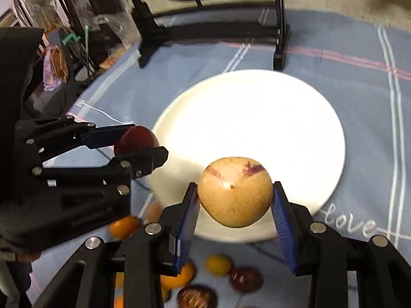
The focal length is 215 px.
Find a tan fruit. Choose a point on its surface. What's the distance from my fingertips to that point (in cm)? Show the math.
Where the fingertips would meet: at (238, 192), depth ≈ 12.9 cm
Tan fruit: at (235, 191), depth ≈ 9.8 cm
Forward = object depth - fingertip depth = 9.8 - 12.9 = -3.1 cm
Right of the fingertips ≈ -0.2 cm
Down from the fingertips ≈ -0.9 cm
Straight-line distance = √(forward² + right² + down²) = √((-3.1)² + (-0.2)² + (-0.9)²) = 3.2 cm
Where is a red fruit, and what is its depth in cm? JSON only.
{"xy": [137, 142], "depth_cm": 15.7}
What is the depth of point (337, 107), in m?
0.292
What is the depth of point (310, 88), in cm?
28.7
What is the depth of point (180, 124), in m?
0.314
